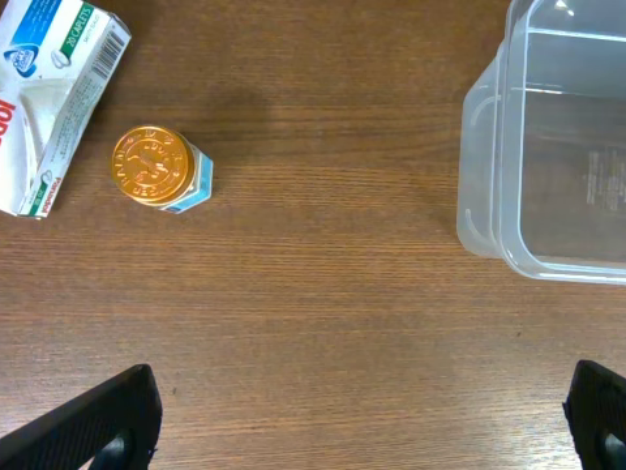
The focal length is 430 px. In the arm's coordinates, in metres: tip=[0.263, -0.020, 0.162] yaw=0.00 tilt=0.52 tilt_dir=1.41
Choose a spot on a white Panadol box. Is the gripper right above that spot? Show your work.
White Panadol box: pixel (58, 41)
Where the gripper would land: (340, 304)
Error right in the image ≈ -0.156 m
Error up in the image ≈ 0.144 m
Image right, in the arm's axes = (cos(yaw), sin(yaw)) = (cos(0.00), sin(0.00)) = (1.000, 0.000)
Image up, in the arm's axes = (-sin(yaw), cos(yaw)) = (0.000, 1.000)
Move = error right * image right + error up * image up = -0.156 * (1.000, 0.000) + 0.144 * (0.000, 1.000) = (-0.156, 0.144) m
Target = tip + move = (0.263, -0.020) + (-0.156, 0.144) = (0.107, 0.124) m
Length of the move = sqrt((-0.156)^2 + 0.144^2) = 0.212 m
Lined up (within 0.02 m)? 0.212 >= 0.02, so no
